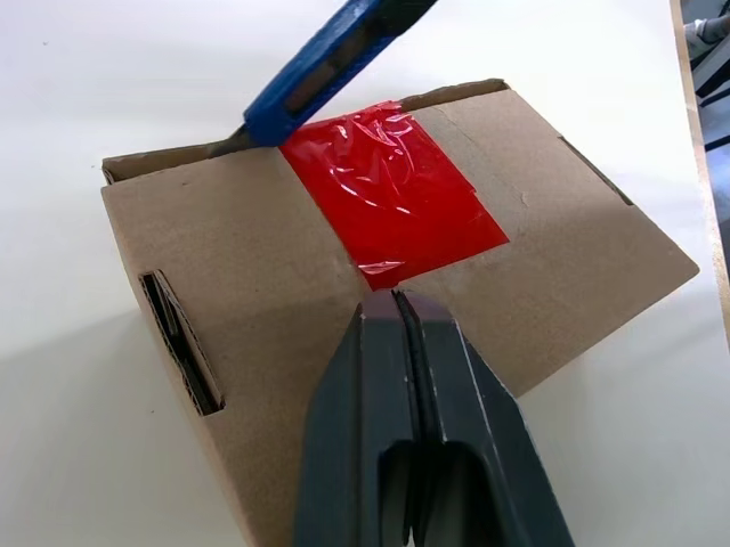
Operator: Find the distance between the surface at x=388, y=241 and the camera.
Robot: 12.1 centimetres.
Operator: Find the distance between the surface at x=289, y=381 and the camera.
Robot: 9.2 centimetres.
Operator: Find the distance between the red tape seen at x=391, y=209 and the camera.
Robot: 12.8 centimetres.
